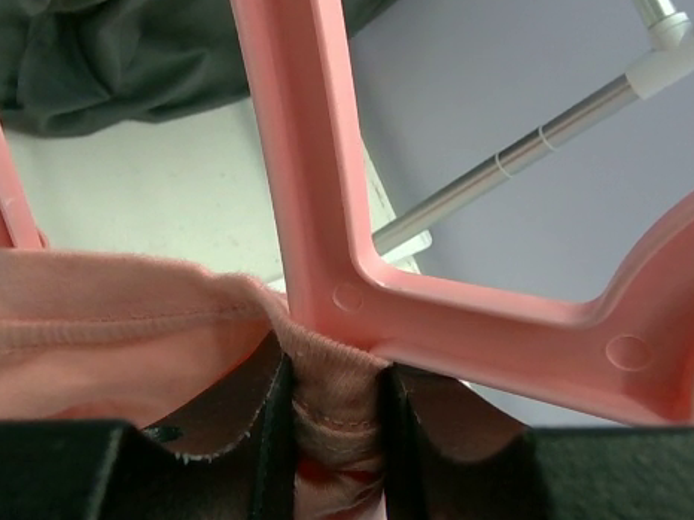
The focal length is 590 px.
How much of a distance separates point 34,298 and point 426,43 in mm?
668

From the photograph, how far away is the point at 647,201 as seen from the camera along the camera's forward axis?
1.962 feet

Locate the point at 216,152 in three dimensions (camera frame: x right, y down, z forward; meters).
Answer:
(-0.136, -0.112, 0.608)

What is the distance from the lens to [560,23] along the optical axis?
2.012 ft

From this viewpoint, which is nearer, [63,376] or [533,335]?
[533,335]

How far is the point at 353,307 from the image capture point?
102 millimetres

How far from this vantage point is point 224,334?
14.2 cm

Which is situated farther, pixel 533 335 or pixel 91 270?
pixel 91 270

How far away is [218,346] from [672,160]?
57.0 centimetres

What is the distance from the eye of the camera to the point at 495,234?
721 millimetres

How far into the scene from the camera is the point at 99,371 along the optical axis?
15.2 centimetres

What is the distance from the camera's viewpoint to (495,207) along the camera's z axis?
0.713 m

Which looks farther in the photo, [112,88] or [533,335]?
[112,88]

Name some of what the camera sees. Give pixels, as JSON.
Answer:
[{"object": "hanger", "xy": [280, 94]}]

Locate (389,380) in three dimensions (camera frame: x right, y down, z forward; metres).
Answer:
(0.007, 0.020, 0.101)

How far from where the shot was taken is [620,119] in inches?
23.50

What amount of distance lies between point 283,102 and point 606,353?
0.062 metres

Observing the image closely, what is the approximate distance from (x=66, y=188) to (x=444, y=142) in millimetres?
448
